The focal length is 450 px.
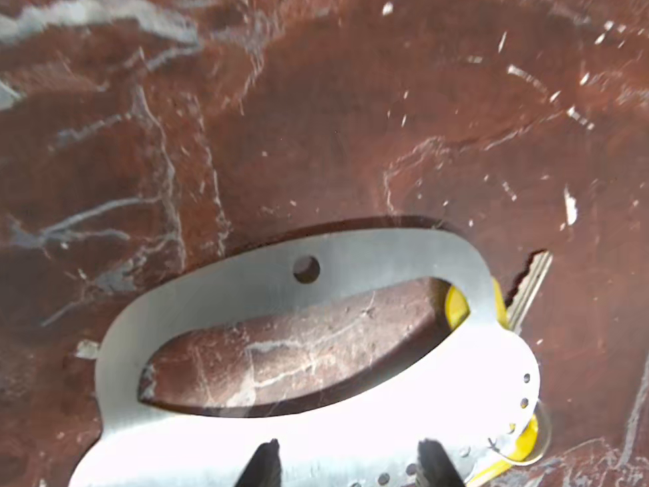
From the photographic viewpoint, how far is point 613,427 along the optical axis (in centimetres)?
19.2

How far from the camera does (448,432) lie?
161 millimetres

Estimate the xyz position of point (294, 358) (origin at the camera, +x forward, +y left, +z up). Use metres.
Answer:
(0.146, 0.009, -0.033)

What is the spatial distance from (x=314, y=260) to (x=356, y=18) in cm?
7.0

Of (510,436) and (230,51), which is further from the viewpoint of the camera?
(510,436)

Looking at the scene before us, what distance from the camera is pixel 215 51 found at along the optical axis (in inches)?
4.81

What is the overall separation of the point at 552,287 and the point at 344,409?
0.091m

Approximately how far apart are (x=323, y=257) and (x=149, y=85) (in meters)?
0.066

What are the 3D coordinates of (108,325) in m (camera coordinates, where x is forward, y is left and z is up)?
(0.129, 0.059, -0.021)

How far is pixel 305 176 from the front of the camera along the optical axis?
13.6 cm

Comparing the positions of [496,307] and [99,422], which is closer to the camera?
[99,422]

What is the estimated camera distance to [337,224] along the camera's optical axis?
141 mm

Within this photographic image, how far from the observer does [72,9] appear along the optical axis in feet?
0.367

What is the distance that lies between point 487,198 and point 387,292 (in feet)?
0.154

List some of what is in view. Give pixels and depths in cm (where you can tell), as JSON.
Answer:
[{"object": "flat silvery-grey half-oval metal keyring", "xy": [265, 286]}, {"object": "marble counter", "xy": [403, 22], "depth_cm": 13.5}]

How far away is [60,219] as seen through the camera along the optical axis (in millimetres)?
120

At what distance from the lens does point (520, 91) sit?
0.493ft

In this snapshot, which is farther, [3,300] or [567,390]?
[567,390]
